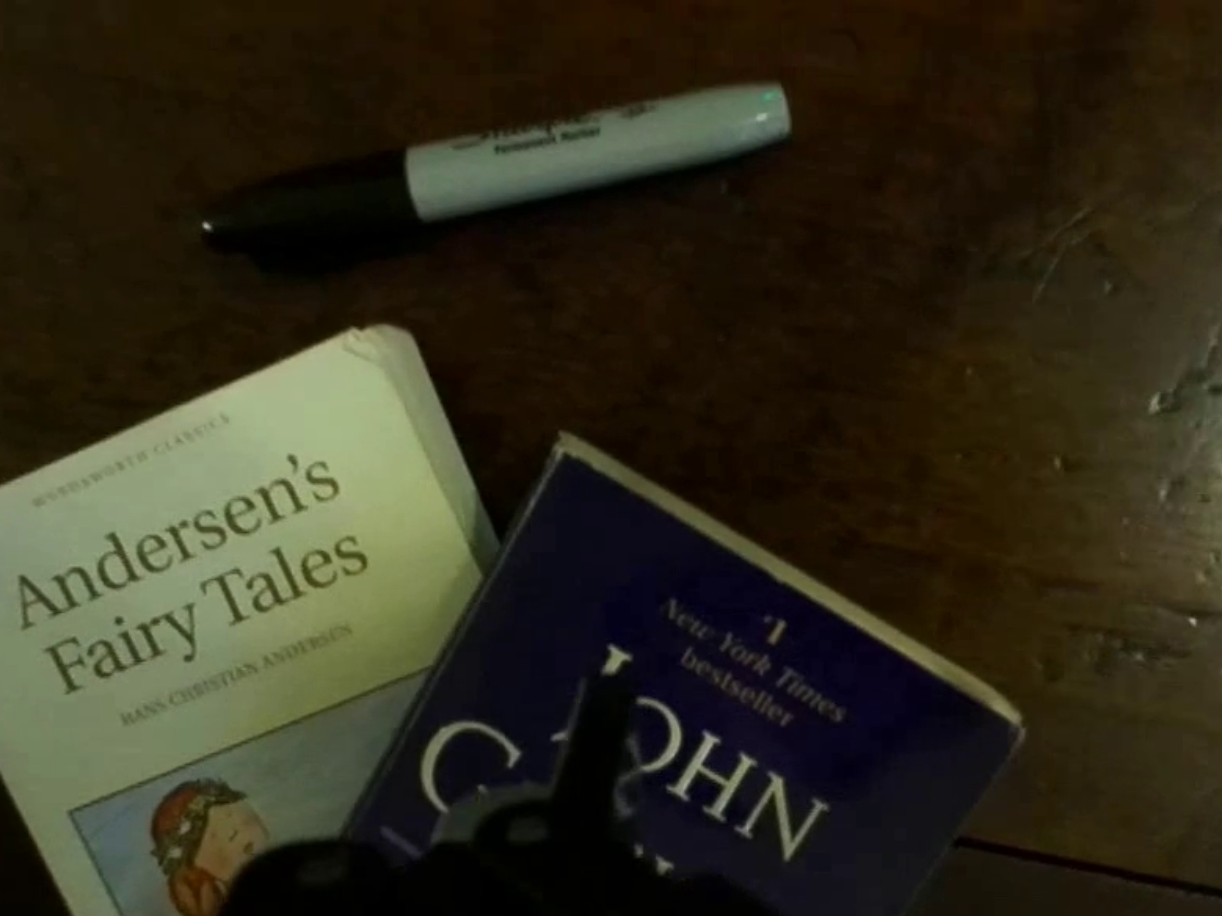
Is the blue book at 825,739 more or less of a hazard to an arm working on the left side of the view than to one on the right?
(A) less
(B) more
(A) less
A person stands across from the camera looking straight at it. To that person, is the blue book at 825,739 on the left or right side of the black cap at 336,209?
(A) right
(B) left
(B) left
